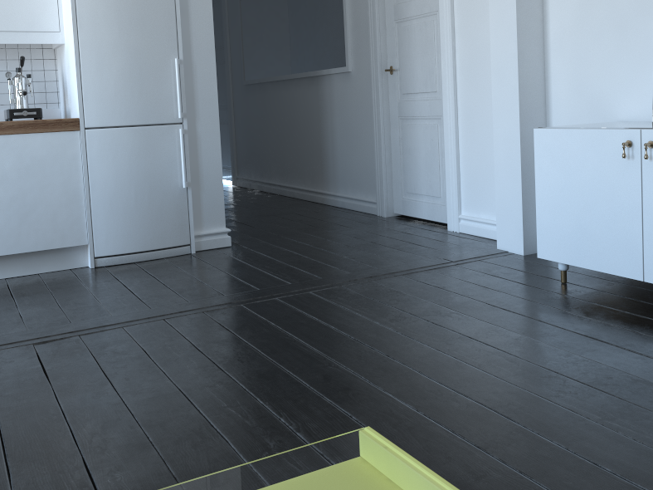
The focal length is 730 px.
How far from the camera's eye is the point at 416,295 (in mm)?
3385

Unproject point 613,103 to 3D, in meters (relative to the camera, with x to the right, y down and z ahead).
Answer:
(1.45, -0.71, 3.58)

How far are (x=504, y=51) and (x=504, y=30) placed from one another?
12cm

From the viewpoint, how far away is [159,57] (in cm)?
434

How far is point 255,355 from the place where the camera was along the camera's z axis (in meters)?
2.72

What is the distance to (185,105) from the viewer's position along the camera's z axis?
447 centimetres

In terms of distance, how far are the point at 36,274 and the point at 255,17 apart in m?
4.08

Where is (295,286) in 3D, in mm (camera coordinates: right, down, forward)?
(-150, 198, 3656)

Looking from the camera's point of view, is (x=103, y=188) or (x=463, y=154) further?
(x=463, y=154)

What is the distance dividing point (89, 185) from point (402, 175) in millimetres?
2300

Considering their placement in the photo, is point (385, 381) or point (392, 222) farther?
point (392, 222)

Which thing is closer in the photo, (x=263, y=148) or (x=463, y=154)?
(x=463, y=154)

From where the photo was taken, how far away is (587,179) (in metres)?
3.09

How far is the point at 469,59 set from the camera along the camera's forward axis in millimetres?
4516

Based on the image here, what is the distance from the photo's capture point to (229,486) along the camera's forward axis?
26.1 feet

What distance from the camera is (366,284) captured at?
11.9 feet

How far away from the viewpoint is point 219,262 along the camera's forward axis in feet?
14.3

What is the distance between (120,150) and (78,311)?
1225mm

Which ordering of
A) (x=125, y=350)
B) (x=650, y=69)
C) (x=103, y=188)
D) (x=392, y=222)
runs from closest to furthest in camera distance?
(x=125, y=350) < (x=650, y=69) < (x=103, y=188) < (x=392, y=222)

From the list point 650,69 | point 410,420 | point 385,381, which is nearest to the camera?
point 410,420

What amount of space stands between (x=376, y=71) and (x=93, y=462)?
13.3ft

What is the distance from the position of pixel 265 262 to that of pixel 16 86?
1847 millimetres

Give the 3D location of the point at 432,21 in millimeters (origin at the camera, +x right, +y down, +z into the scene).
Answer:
(731, -1536, 4876)
